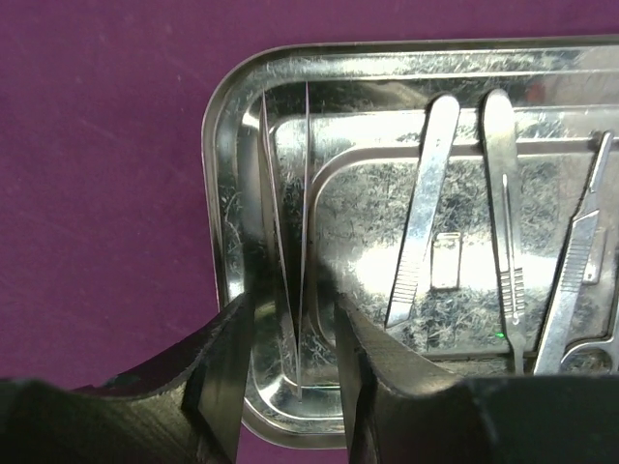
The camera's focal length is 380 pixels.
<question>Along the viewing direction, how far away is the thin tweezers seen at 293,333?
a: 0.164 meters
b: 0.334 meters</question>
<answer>a</answer>
